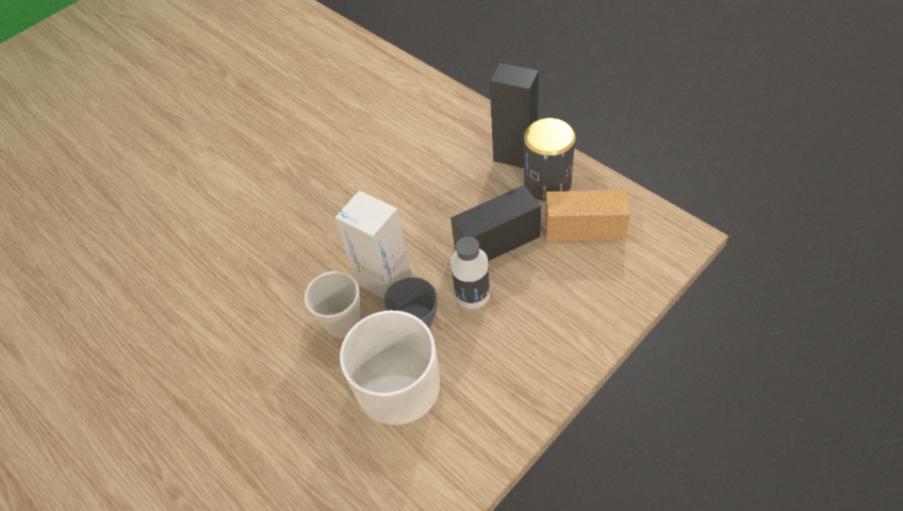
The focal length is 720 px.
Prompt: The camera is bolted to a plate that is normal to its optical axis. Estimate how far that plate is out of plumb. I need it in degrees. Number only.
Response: 54

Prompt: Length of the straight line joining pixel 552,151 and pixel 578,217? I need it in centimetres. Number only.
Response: 10

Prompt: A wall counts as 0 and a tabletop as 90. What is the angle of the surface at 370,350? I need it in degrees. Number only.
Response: 2

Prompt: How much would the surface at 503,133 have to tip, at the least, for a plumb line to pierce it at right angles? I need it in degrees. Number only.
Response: 90

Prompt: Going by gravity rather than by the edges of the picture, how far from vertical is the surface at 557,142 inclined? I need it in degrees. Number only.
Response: 90

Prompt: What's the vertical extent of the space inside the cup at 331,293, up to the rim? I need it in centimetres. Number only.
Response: 7

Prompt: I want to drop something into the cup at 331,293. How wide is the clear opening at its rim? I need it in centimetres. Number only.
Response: 7

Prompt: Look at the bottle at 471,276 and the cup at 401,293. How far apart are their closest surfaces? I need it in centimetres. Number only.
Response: 3

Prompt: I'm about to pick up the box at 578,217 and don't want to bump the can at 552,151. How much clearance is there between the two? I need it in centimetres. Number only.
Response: 3

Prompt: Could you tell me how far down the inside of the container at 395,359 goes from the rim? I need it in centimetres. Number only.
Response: 9

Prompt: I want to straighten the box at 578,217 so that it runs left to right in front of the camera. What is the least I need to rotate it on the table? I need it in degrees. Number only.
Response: 2

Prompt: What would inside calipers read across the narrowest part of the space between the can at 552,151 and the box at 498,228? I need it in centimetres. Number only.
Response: 4

